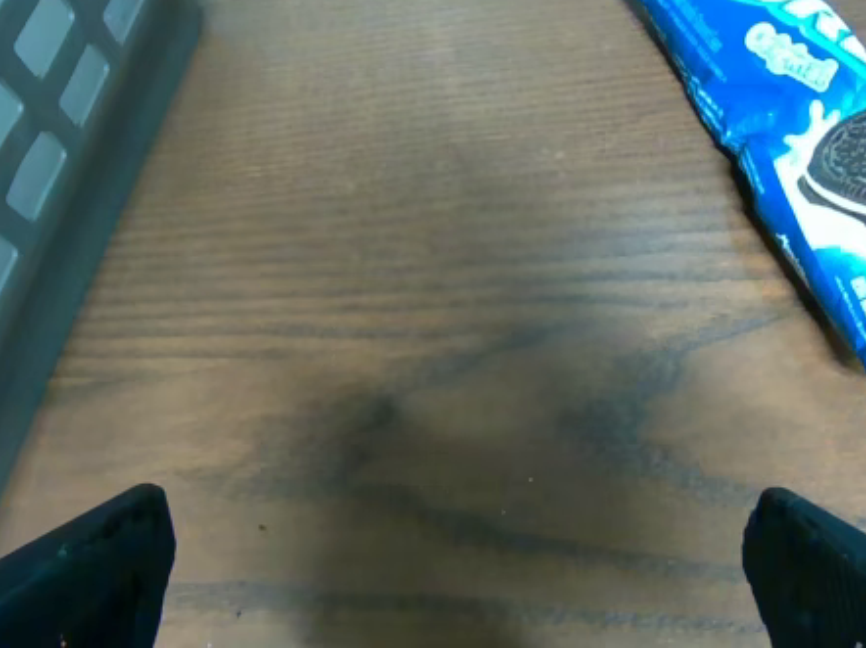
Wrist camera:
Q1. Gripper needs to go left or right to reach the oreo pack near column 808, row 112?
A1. My answer: right.

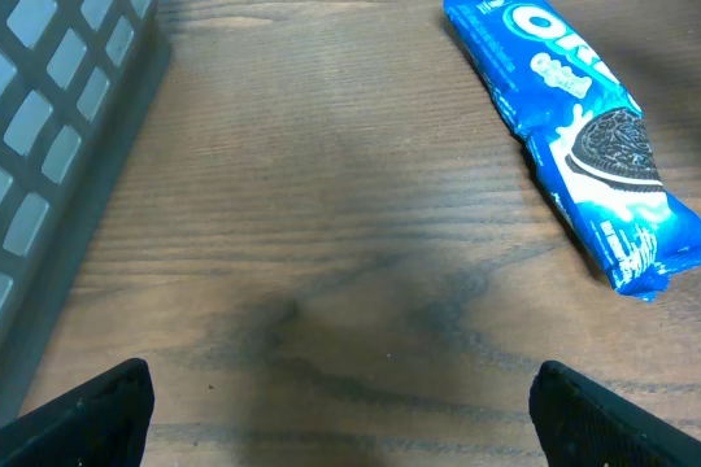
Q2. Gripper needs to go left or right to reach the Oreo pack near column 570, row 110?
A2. My answer: right.

